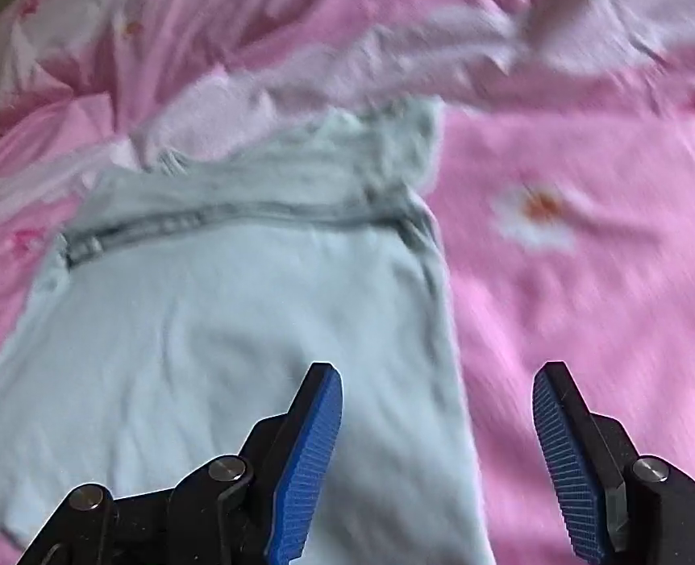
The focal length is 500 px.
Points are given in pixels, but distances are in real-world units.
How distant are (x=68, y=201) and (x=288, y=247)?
304 millimetres

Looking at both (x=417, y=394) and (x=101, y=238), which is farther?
(x=101, y=238)

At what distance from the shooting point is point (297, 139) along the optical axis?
16.06 inches

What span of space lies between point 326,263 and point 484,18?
28.3 centimetres

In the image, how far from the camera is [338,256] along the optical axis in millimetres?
274

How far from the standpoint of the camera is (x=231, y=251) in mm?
290

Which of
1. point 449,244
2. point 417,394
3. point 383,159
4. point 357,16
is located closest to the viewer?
point 417,394

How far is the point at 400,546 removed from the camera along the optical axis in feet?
0.51

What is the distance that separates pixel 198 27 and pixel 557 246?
511 mm

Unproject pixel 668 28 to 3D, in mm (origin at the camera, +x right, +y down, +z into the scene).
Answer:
(257, -208, 305)

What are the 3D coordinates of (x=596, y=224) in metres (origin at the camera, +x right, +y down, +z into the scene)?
(0.137, -0.031, 0.249)

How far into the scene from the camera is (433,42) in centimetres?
40.3

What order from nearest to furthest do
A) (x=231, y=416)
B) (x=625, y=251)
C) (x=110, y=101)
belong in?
(x=231, y=416) → (x=625, y=251) → (x=110, y=101)

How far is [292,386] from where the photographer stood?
0.21 meters

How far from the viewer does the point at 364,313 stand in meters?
0.23

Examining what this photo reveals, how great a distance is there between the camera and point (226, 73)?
1.515 feet

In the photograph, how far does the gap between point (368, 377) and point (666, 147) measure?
240mm

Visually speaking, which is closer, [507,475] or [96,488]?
[96,488]

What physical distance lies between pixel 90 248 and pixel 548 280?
1.037ft

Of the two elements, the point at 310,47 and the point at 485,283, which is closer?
the point at 485,283

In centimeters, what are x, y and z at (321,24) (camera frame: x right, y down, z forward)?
(-3.3, -24.8, 43.7)

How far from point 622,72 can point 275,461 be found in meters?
0.38

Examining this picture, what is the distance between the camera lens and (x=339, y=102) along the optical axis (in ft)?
1.43
